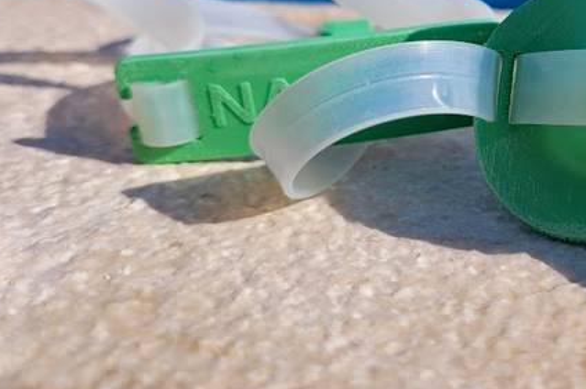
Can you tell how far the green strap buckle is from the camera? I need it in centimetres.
Approximately 23.2 cm.
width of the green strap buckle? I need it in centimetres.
I'd estimate 1.7 cm.
